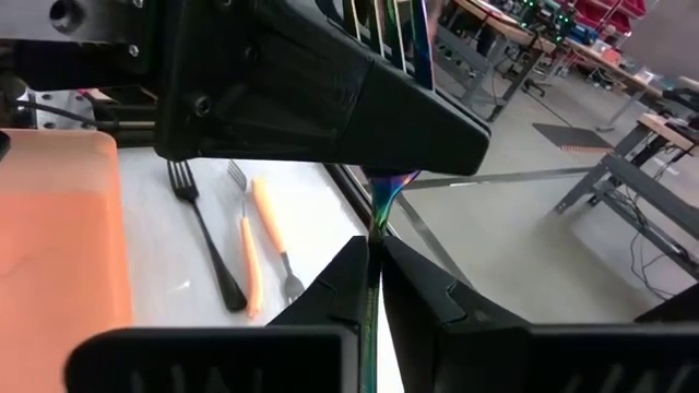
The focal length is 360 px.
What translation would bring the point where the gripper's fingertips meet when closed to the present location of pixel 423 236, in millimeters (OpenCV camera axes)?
(398, 212, 1817)

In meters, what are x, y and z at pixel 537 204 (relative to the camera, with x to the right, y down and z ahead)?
(1.424, 0.083, 2.653)

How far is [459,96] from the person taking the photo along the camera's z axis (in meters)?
3.448

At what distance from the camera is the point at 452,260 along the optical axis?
187.0cm

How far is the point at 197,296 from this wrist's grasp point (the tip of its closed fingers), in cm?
26.8

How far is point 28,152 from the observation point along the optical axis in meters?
0.315

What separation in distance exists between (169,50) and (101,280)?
0.984ft

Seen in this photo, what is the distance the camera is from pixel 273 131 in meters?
0.091

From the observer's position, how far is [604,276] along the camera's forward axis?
2.252 metres

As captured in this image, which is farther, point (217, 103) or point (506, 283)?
point (506, 283)

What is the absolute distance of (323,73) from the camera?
3.33 inches

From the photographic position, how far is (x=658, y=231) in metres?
2.346

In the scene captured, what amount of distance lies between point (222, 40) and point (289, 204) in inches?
14.79

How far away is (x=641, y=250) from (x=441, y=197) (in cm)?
157.2

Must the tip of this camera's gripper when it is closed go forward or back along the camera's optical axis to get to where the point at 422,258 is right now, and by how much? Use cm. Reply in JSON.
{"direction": "back", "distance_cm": 2.1}

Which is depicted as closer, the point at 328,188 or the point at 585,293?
the point at 328,188

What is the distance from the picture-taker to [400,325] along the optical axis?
0.273ft

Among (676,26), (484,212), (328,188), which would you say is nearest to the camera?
(328,188)

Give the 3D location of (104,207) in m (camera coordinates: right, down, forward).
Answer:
(-0.238, 0.014, 0.347)

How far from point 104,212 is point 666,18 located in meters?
6.035

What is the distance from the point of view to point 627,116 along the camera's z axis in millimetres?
4836

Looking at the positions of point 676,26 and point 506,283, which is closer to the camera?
point 506,283

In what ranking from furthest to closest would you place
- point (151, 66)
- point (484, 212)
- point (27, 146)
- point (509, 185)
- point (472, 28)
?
1. point (472, 28)
2. point (509, 185)
3. point (484, 212)
4. point (27, 146)
5. point (151, 66)

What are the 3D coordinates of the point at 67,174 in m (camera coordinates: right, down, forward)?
(-0.266, -0.018, 0.335)

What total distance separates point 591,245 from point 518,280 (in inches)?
37.62

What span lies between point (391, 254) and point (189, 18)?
69 millimetres

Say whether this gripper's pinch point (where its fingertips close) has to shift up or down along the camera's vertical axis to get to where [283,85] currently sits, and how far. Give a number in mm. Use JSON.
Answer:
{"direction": "up", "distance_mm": 45}
